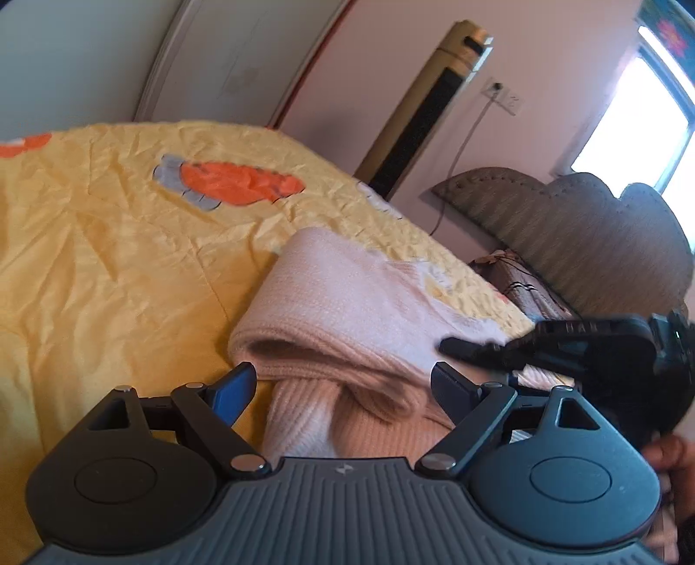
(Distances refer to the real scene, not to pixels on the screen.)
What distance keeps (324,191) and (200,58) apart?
0.600 meters

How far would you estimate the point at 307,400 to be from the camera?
0.142 metres

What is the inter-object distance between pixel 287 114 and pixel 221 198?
1229 mm

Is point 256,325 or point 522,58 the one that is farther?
point 522,58

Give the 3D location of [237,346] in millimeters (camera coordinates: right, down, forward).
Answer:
(-50, 27, 148)

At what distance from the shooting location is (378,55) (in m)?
1.093

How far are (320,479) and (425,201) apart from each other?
1.341 m

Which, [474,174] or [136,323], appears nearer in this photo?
[136,323]

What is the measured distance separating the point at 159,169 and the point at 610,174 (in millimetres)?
1665

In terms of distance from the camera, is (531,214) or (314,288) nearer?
(314,288)

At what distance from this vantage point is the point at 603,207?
1.054m

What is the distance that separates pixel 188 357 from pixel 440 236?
1297 mm

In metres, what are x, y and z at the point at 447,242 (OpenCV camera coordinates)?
(0.440, -0.199, 1.326)

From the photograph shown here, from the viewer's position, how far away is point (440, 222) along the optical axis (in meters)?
1.304

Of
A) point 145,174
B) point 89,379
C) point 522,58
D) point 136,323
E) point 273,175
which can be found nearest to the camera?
point 89,379

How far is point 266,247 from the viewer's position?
0.266 m

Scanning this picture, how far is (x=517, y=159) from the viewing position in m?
1.131

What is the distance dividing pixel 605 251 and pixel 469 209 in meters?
0.700

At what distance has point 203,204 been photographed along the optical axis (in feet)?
0.856

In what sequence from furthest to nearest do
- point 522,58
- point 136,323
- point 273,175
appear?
1. point 522,58
2. point 273,175
3. point 136,323

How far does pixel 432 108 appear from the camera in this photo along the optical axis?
29.17 inches

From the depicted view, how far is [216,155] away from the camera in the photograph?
0.352 m

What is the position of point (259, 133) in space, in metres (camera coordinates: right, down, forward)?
(-0.152, -0.282, 0.530)
